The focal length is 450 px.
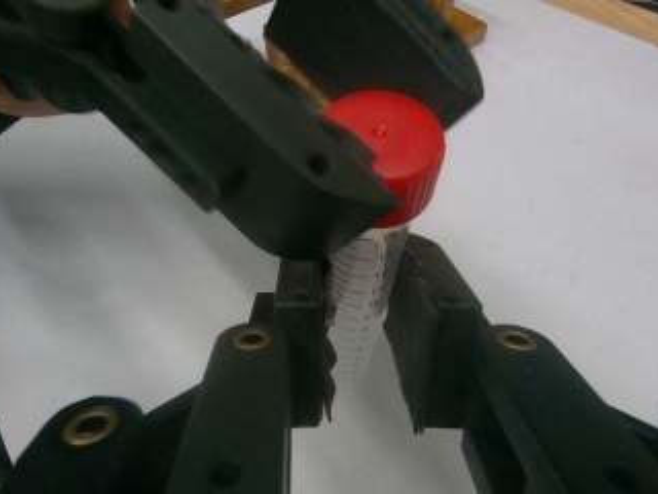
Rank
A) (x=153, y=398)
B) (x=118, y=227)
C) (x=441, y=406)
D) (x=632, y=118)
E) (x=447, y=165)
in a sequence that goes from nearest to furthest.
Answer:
(x=441, y=406) → (x=153, y=398) → (x=118, y=227) → (x=447, y=165) → (x=632, y=118)

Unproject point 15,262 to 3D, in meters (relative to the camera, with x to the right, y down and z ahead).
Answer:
(-0.174, 0.009, 0.240)

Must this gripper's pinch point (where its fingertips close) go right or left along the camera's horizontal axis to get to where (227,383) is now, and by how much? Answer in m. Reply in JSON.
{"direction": "left", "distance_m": 0.019}

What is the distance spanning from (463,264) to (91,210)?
8.57 inches

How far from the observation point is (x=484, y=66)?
0.348 metres

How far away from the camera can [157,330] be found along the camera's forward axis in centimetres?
21.7

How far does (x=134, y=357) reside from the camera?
0.209 meters

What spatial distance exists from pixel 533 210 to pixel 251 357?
238 millimetres

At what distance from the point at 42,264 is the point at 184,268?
80 mm

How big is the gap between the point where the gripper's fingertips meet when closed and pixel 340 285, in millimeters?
22

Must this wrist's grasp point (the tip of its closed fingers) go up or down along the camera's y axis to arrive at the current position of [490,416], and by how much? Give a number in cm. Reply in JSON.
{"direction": "down", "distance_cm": 2.0}

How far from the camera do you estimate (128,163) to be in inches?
11.32

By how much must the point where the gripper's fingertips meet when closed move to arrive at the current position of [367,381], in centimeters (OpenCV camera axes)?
(1.2, 5.5, 9.1)

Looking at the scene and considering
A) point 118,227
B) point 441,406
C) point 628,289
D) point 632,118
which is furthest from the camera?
point 632,118

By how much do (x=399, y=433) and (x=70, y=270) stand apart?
189 mm

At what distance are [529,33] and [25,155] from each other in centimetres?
39.7

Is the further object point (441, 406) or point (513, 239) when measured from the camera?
point (513, 239)

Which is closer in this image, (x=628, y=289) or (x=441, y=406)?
(x=441, y=406)

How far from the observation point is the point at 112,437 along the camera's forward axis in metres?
0.055

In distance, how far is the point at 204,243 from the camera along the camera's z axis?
249mm

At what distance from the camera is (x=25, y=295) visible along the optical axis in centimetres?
22.8

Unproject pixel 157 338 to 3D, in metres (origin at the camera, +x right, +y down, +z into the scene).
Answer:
(-0.084, 0.045, 0.215)

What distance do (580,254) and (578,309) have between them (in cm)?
3.6

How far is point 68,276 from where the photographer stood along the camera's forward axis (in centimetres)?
23.5

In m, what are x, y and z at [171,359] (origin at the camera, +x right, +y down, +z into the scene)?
(-0.074, 0.053, 0.208)

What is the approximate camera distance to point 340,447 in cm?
18.7

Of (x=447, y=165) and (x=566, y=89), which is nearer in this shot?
(x=447, y=165)
